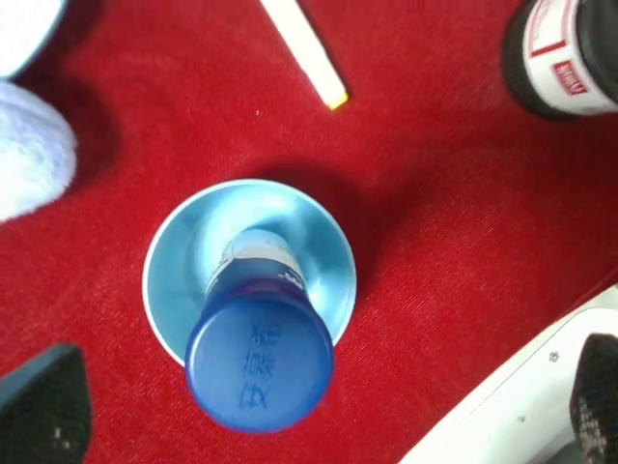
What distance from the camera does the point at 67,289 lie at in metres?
0.361

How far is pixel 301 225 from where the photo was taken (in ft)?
1.201

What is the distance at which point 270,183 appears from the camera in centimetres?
30.8

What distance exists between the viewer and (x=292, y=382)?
20.1 centimetres

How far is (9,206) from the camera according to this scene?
0.310 metres

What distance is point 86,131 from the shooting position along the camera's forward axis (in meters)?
0.350

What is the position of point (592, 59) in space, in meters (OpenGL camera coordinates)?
(0.145, 0.092, -0.309)

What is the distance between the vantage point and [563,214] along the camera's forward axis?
395mm

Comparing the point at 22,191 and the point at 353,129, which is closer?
the point at 22,191

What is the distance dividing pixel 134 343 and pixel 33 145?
13.9 centimetres

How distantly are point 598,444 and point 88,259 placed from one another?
1.031 ft

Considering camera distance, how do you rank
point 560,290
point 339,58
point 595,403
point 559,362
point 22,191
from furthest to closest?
point 559,362 > point 560,290 > point 339,58 > point 22,191 > point 595,403

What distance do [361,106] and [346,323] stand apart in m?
0.137

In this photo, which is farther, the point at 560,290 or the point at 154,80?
the point at 560,290

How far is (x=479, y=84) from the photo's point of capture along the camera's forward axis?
37.7cm

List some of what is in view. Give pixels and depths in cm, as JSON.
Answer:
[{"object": "bowl", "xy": [179, 280], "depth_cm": 35.5}]

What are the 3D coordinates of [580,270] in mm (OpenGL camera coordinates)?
(181, -24, -402)

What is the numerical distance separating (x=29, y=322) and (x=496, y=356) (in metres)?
0.303
